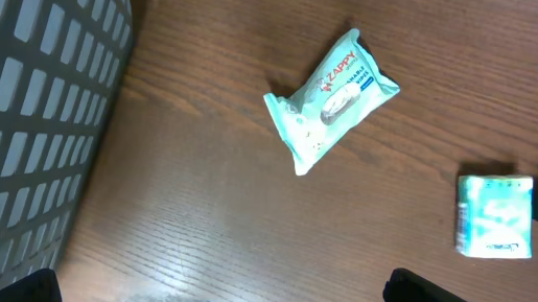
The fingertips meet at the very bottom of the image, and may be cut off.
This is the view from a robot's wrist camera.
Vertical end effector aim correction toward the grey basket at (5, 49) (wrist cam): up
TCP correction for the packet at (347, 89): right 0.112 m; up 0.004 m
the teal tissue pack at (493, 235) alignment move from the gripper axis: right 0.247 m; down 0.115 m
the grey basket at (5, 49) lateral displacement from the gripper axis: left 0.099 m
